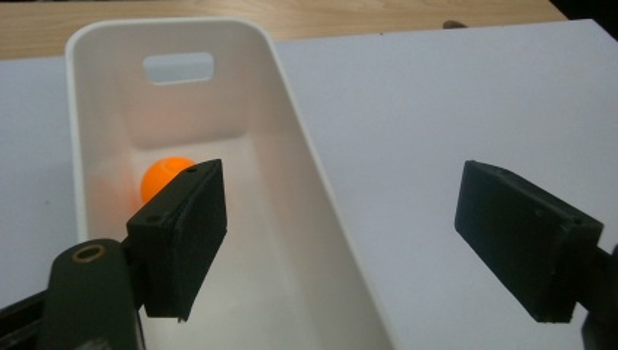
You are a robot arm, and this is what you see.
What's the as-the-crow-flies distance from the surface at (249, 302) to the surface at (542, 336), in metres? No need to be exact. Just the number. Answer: 0.21
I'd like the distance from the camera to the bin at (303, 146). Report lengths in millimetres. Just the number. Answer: 152
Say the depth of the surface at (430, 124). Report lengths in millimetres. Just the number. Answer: 309
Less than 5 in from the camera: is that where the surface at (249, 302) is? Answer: no
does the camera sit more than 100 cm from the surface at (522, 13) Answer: no
